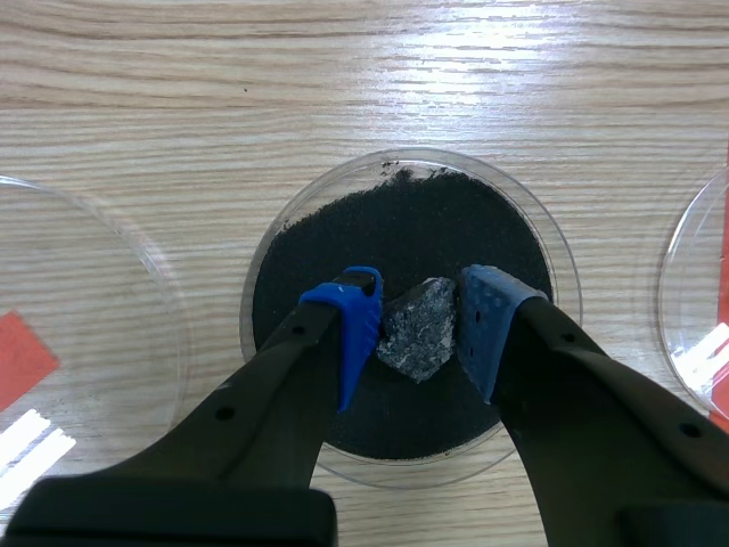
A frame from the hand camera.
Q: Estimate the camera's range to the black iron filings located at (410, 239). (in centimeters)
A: Approx. 13.4 cm
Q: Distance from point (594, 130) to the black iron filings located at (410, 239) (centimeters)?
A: Approx. 6.8 cm
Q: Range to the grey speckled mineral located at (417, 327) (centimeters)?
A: Approx. 14.0 cm
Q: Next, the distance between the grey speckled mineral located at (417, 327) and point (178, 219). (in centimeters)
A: Approx. 7.8 cm
